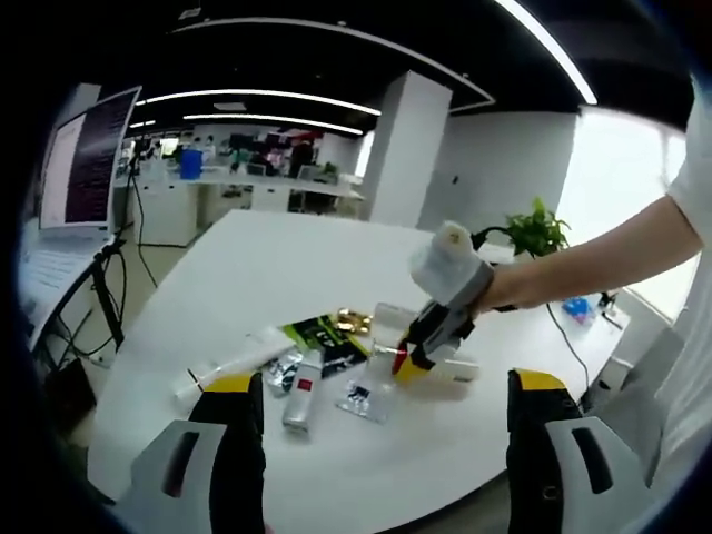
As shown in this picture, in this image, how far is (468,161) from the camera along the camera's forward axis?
290.1 cm

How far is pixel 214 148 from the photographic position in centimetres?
376.0

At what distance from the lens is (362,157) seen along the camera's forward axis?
4.977 metres

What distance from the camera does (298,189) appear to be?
221.6 centimetres

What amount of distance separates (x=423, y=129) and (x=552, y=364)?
2918 mm

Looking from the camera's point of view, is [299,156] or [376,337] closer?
[376,337]

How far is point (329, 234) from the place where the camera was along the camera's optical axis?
86.8 centimetres

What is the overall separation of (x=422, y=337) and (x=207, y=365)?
27.9 cm

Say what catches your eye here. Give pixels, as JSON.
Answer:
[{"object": "bare forearm", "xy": [601, 257]}]

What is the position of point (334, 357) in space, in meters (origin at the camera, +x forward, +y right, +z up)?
(0.316, -0.064, -0.118)

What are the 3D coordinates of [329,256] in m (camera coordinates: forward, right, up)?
(0.669, -0.142, 0.051)

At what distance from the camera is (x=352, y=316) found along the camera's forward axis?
1.376ft

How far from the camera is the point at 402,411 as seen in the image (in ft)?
0.842

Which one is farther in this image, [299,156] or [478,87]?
[299,156]

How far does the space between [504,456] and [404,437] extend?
137 millimetres

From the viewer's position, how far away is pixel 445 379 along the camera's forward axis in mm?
321

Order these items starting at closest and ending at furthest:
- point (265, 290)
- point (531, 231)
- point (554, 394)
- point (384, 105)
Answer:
point (554, 394), point (265, 290), point (531, 231), point (384, 105)

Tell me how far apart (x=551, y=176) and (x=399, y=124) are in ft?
6.001
